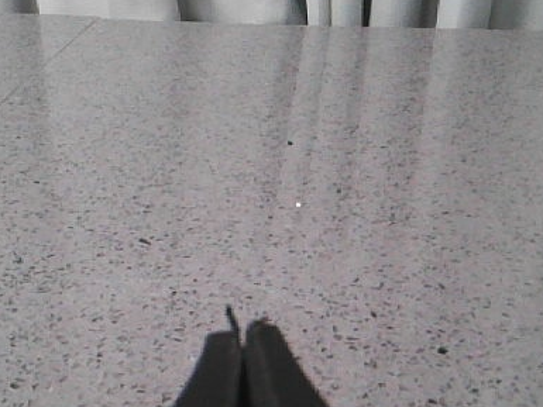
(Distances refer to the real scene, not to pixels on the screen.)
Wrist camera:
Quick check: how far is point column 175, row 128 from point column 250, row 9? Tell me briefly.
Close to 29.6 centimetres.

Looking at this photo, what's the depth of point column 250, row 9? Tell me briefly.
Depth: 65.6 centimetres.

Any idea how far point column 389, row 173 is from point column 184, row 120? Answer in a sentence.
It comes to 13.1 centimetres.

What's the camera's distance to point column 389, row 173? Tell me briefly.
35.2 centimetres or so.

